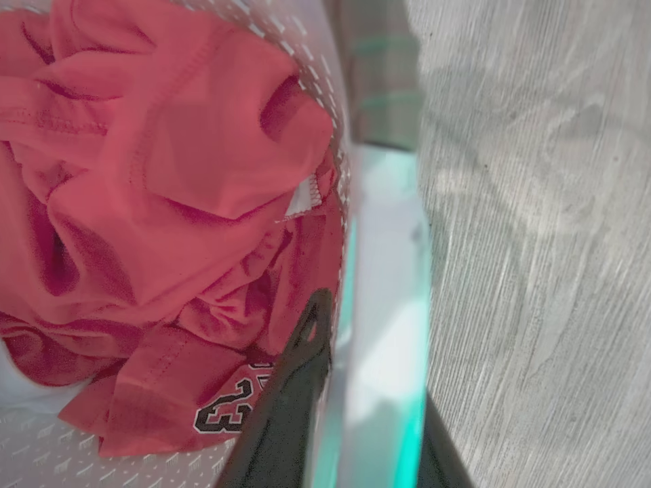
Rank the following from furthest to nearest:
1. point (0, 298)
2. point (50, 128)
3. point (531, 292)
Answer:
1. point (531, 292)
2. point (0, 298)
3. point (50, 128)

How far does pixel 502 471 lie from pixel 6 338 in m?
0.32

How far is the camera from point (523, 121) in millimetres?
191

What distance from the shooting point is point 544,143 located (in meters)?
0.19

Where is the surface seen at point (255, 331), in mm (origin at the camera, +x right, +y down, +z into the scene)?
(-38, 47, 180)

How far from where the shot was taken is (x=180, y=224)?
0.14 meters

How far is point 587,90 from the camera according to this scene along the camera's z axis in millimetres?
181

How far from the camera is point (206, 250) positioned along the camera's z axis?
0.15m

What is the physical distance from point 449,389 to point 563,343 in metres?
0.08

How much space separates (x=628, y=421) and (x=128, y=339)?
1.028 feet

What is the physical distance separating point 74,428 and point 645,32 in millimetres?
394

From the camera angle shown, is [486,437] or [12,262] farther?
[486,437]

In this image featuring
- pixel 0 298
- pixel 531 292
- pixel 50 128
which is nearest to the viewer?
pixel 50 128

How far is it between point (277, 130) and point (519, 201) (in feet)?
0.50

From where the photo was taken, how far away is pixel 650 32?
0.17m

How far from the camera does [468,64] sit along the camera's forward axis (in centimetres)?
19.1

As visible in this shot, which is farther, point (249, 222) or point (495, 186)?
point (495, 186)

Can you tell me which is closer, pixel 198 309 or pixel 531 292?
pixel 198 309

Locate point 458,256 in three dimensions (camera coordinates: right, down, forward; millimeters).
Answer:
(85, 8, 211)

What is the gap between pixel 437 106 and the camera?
0.20m

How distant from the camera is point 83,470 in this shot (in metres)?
0.17

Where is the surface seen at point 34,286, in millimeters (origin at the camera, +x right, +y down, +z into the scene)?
(-136, 20, 157)

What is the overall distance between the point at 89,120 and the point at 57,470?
0.589 feet
